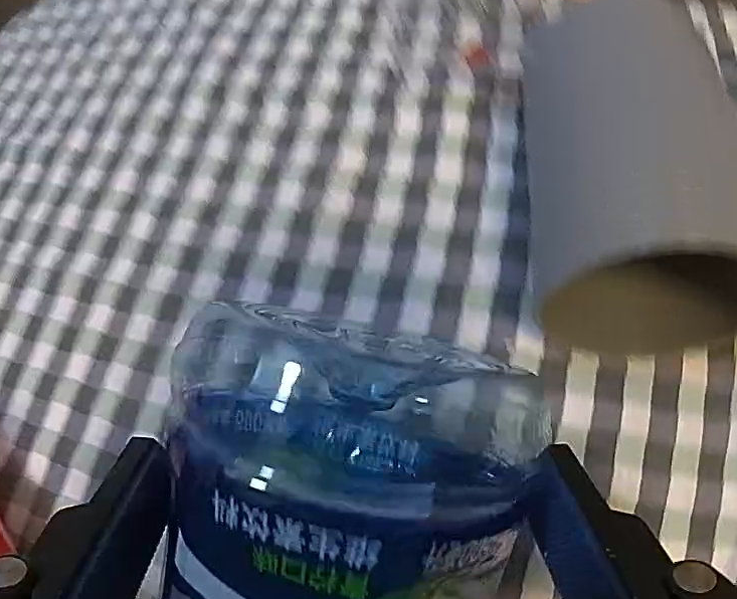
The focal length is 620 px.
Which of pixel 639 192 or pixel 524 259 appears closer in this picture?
pixel 639 192

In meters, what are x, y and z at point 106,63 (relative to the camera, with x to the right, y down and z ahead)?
(-0.134, -0.120, 0.281)

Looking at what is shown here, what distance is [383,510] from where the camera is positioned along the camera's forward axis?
82mm

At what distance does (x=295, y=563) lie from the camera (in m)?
0.082

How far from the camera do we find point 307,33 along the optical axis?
268mm

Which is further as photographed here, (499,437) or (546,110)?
(546,110)

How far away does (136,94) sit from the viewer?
26.6 centimetres

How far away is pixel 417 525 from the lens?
0.083 metres

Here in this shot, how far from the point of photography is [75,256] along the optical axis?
9.02 inches

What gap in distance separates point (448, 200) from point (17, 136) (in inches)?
8.49

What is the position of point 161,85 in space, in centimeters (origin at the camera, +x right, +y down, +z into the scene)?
(-9.6, -9.9, 26.6)

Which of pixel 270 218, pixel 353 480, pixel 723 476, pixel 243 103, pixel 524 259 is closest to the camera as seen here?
pixel 353 480

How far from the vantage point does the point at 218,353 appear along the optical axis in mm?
97

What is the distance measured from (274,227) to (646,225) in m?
0.134

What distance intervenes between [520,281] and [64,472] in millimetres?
168

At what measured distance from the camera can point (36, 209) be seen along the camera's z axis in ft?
0.800

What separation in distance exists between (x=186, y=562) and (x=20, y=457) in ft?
0.465

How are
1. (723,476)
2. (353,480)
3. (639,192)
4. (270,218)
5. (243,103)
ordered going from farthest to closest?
(243,103) > (270,218) > (723,476) > (639,192) > (353,480)

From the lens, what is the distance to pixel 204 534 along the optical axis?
87 millimetres

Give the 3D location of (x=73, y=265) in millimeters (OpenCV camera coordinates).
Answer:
(-117, -13, 227)

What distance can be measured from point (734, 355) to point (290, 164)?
0.576 ft

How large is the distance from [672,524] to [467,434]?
0.111m

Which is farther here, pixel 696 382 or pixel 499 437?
pixel 696 382
